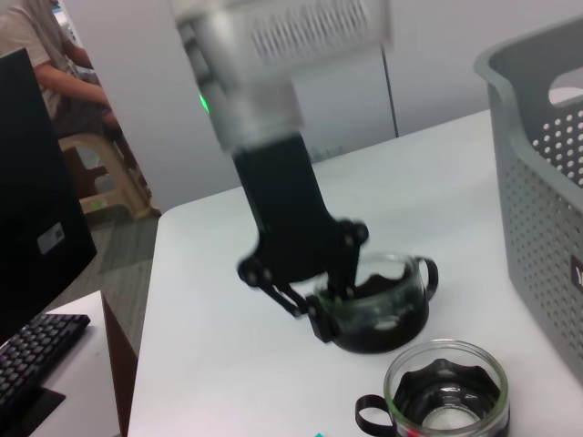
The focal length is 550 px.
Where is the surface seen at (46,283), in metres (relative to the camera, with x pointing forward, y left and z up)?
(0.825, 0.372, -0.092)

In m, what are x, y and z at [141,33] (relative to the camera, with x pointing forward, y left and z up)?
(0.725, 0.202, 0.246)

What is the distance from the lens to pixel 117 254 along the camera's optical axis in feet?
6.967

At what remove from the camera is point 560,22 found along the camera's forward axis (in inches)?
15.83

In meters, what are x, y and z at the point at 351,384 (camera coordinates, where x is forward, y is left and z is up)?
(0.423, -0.041, -0.125)

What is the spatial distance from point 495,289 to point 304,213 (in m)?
0.205

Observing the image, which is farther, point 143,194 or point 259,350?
point 143,194

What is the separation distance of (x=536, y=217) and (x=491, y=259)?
0.145 meters

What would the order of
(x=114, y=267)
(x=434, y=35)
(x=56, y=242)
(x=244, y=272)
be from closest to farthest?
(x=244, y=272) → (x=434, y=35) → (x=56, y=242) → (x=114, y=267)

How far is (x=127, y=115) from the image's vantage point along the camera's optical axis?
0.791m

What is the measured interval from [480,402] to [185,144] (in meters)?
0.577

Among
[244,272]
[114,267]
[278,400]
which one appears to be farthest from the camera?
[114,267]

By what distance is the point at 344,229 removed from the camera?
1.195ft

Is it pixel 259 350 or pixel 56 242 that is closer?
pixel 259 350

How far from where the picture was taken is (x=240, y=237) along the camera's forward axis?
64.3cm

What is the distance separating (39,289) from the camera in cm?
81.4

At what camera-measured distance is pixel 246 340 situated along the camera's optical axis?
1.630 feet

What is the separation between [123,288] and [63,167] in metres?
1.149

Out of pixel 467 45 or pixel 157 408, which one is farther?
pixel 467 45

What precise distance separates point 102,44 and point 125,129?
12.3cm

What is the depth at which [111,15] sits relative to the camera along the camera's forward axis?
28.06 inches

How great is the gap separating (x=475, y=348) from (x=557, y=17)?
557mm

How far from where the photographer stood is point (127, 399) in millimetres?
811
